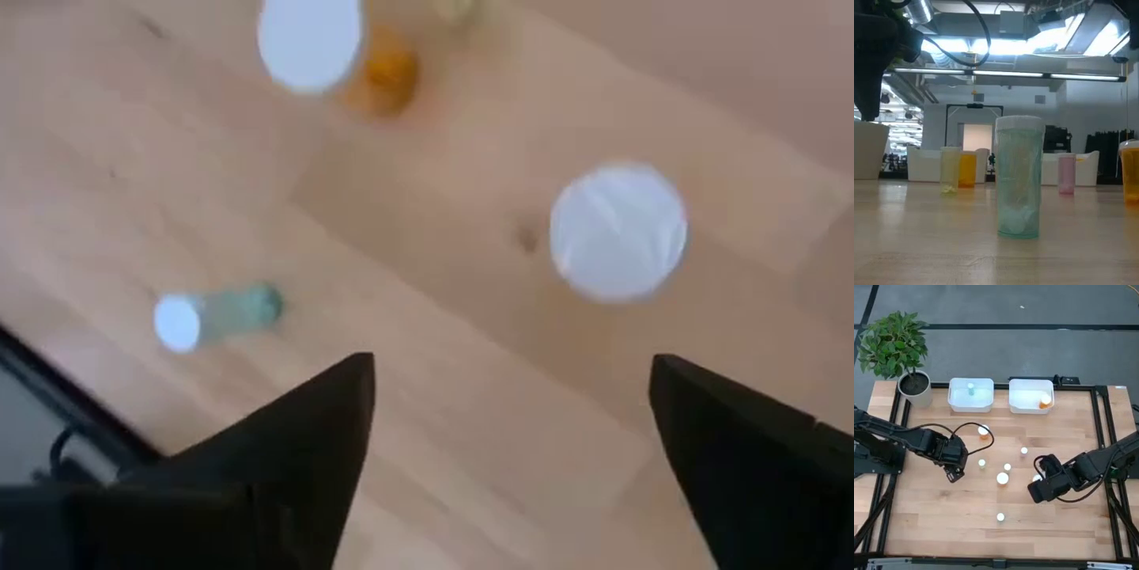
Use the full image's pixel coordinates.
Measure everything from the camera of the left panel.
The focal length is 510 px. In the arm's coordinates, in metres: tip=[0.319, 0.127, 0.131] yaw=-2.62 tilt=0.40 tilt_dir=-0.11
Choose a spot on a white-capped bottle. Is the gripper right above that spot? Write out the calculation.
White-capped bottle: at (617, 233)
Where the gripper would land: (586, 286)
Offset right in the image ≈ 0.015 m
Offset up in the image ≈ 0.027 m
Image right, in the arm's axes = (cos(yaw), sin(yaw)) = (cos(-2.62), sin(-2.62)) = (-0.867, -0.498)
Image up, in the arm's axes = (-sin(yaw), cos(yaw)) = (0.498, -0.867)
Move = offset right · image right + offset up · image up = 0.015 · (-0.867, -0.498) + 0.027 · (0.498, -0.867) = (0.000, -0.031) m
New position = tip + move = (0.319, 0.127) + (0.000, -0.031) = (0.319, 0.096) m
Length of the move = √(0.000² + (-0.031)²) = 0.031 m
Lined up (within 0.02 m)? 0.031 ≥ 0.02, so no
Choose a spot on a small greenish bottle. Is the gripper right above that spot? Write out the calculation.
Small greenish bottle: at (218, 314)
Where the gripper would land: (586, 286)
Offset right in the image ≈ -0.165 m
Offset up in the image ≈ -0.014 m
Image right, in the arm's axes = (cos(yaw), sin(yaw)) = (cos(-2.62), sin(-2.62)) = (-0.867, -0.498)
Image up, in the arm's axes = (-sin(yaw), cos(yaw)) = (0.498, -0.867)
Move = offset right · image right + offset up · image up = -0.165 · (-0.867, -0.498) + (-0.014) · (0.498, -0.867) = (0.136, 0.094) m
New position = tip + move = (0.319, 0.127) + (0.136, 0.094) = (0.455, 0.221) m
Length of the move = √(0.136² + 0.094²) = 0.165 m
Lined up (within 0.02 m)? 0.165 ≥ 0.02, so no
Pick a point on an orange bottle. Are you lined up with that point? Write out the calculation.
Orange bottle: at (340, 51)
Where the gripper would land: (586, 286)
Offset right in the image ≈ -0.085 m
Offset up in the image ≈ 0.093 m
Image right, in the arm's axes = (cos(yaw), sin(yaw)) = (cos(-2.62), sin(-2.62)) = (-0.867, -0.498)
Image up, in the arm's axes = (-sin(yaw), cos(yaw)) = (0.498, -0.867)
Move = offset right · image right + offset up · image up = -0.085 · (-0.867, -0.498) + 0.093 · (0.498, -0.867) = (0.120, -0.038) m
New position = tip + move = (0.319, 0.127) + (0.120, -0.038) = (0.439, 0.089) m
Length of the move = √(0.120² + (-0.038)²) = 0.126 m
Lined up (within 0.02 m)? 0.126 ≥ 0.02, so no
